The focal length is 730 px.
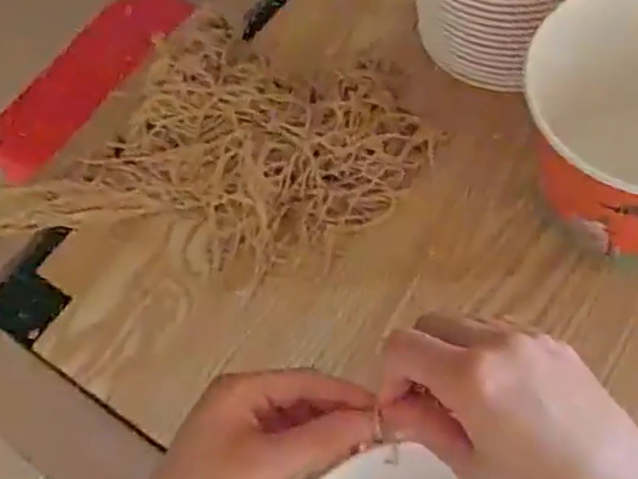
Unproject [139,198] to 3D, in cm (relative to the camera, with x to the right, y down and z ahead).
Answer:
(-13.0, -3.3, 57.0)

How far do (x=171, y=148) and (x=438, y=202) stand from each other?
20.7cm

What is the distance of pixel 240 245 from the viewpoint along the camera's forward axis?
0.539 metres

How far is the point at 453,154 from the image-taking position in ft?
1.789

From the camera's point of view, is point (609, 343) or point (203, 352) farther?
point (203, 352)

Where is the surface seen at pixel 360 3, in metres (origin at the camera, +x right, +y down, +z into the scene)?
(0.038, -0.213, 0.640)

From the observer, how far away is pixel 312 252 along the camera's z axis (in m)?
0.532

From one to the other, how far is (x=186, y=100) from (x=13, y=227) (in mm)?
156

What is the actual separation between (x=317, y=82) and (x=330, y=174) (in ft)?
0.273

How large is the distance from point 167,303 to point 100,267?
0.061 metres

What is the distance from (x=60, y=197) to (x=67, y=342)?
110mm

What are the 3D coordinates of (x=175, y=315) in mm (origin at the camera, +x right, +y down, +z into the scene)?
(-96, 51, 538)

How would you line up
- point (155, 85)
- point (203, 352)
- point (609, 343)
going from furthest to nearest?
1. point (155, 85)
2. point (203, 352)
3. point (609, 343)

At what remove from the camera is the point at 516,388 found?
0.277m

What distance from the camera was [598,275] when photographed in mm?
486

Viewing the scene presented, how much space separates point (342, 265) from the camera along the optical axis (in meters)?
0.529

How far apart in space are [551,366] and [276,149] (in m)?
0.292

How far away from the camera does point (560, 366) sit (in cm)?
29.2

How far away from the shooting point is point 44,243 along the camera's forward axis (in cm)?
57.7

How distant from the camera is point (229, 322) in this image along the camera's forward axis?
20.64 inches

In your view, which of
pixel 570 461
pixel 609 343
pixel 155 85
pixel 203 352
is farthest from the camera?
pixel 155 85

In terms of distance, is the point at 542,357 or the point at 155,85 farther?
the point at 155,85

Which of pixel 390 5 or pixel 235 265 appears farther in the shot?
pixel 390 5
